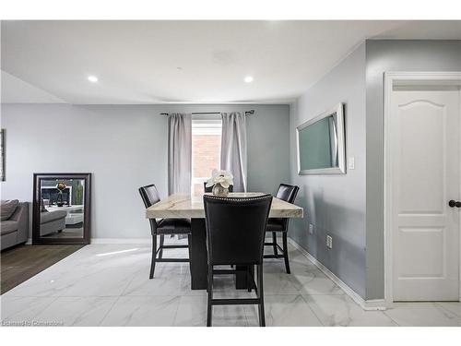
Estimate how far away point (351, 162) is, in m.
2.295
